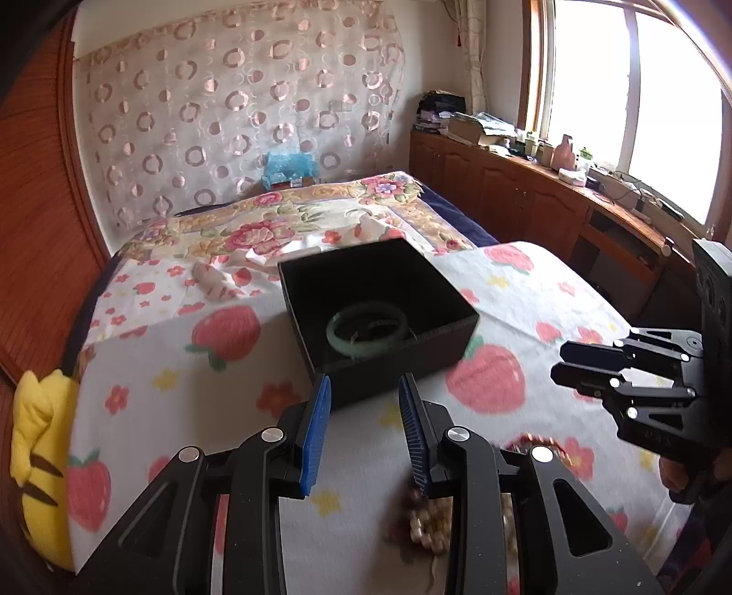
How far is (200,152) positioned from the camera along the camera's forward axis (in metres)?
1.387

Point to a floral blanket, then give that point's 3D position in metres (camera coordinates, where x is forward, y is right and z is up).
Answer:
(293, 224), at (1.013, -0.274, 0.329)

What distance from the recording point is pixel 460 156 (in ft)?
5.016

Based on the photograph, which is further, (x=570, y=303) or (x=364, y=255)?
(x=570, y=303)

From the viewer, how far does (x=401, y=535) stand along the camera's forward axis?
0.432 feet

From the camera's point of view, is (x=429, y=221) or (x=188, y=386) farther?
(x=429, y=221)

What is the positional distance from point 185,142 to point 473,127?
1811 mm

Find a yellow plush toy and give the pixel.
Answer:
(37, 458)

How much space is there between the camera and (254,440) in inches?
2.82

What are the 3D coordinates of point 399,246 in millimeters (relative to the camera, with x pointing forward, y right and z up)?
(272, 33, 65)

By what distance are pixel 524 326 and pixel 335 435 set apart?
0.716 feet

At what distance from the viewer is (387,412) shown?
199 millimetres

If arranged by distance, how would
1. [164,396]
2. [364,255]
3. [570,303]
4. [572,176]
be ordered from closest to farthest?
[164,396] → [364,255] → [570,303] → [572,176]

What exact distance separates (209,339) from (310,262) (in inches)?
4.94

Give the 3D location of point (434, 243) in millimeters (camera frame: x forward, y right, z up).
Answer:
(918, 235, 230)

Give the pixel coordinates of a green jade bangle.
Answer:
(366, 330)

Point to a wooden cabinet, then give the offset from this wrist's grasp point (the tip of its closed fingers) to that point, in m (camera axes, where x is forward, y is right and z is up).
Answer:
(549, 197), offset (0.935, 0.889, 0.584)

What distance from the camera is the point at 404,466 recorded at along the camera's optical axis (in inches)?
6.61

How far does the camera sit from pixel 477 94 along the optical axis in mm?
1439

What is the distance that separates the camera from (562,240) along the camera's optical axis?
3.569 feet

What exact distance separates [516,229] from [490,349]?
1.392 metres

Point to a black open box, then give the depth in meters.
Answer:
(403,348), 0.175 meters
